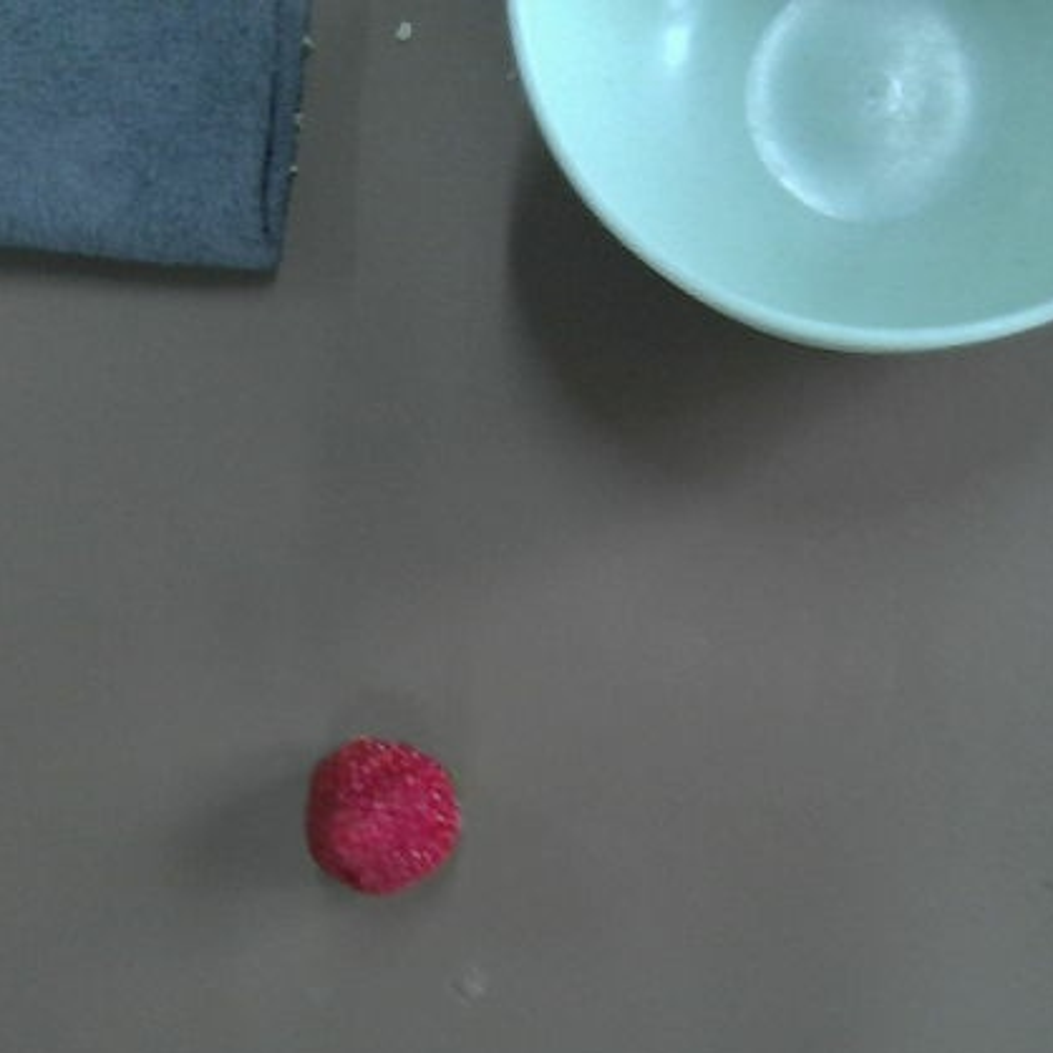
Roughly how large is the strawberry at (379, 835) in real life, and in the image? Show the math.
True size ≈ 3.0 cm
Endpoints: (370, 893), (395, 744)
Size in the image = √((395 - 370)² + (893 - 744)²) = 151 px
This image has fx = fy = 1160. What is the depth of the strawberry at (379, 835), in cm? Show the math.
Distance = focal length × true size / size in the image = 1160 × 3.0 / 151 = 23.0 cm
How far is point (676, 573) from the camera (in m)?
0.25
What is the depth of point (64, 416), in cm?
27.1
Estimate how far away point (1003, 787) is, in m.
0.25
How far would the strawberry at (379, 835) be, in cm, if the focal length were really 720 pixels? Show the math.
Distance = focal length × true size / size in the image = 720 × 3.0 / 151 = 14.3 cm
